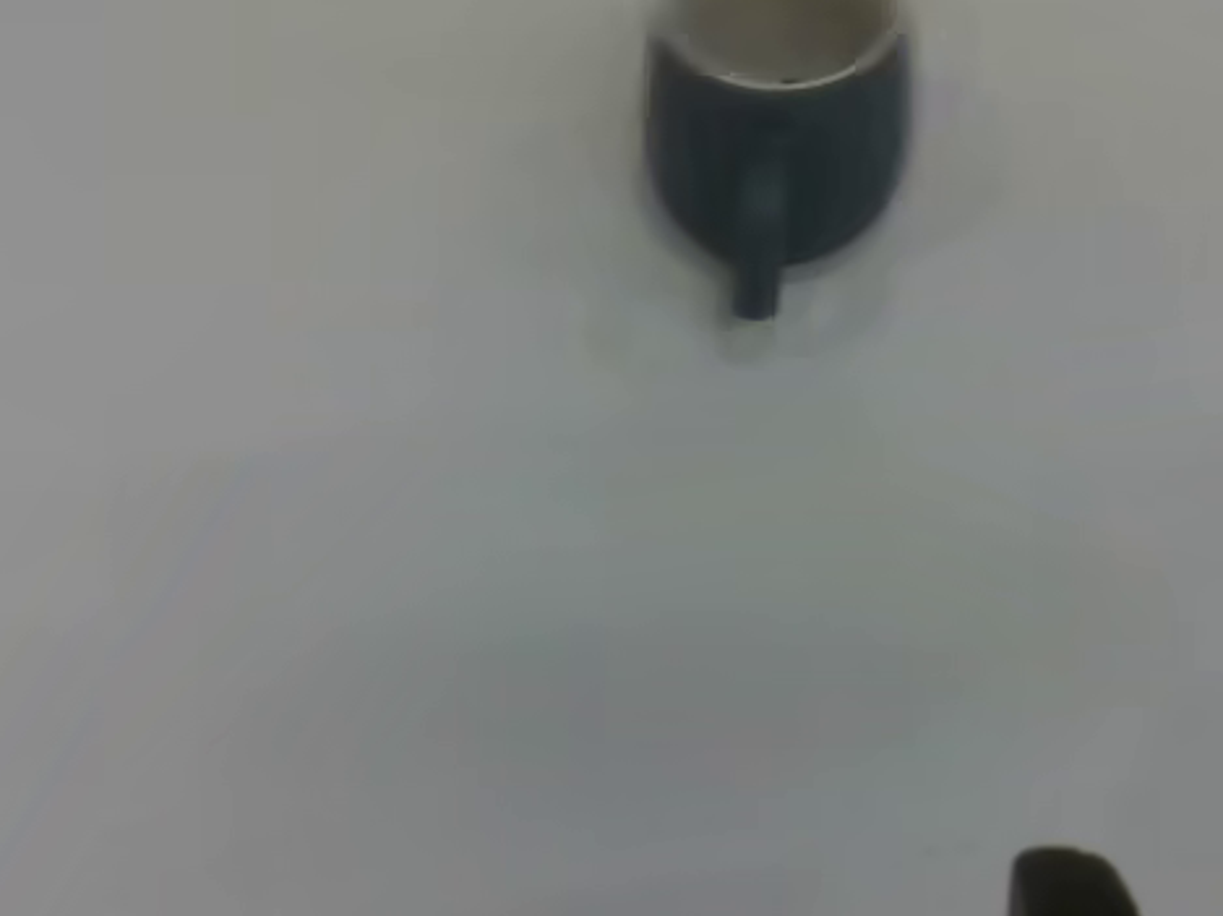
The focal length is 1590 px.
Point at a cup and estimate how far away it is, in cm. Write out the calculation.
Pixel: (778, 108)
Edge pixels: (645, 137), (908, 137)
Size in the image = 908 - 645 = 263 px
Physical size ≈ 8.9 cm
Distance = focal length × physical size / size in the image = 1590 × 8.9 / 263 = 53.8 cm
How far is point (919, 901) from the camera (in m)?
0.475
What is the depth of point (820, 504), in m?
0.530
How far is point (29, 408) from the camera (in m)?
0.540
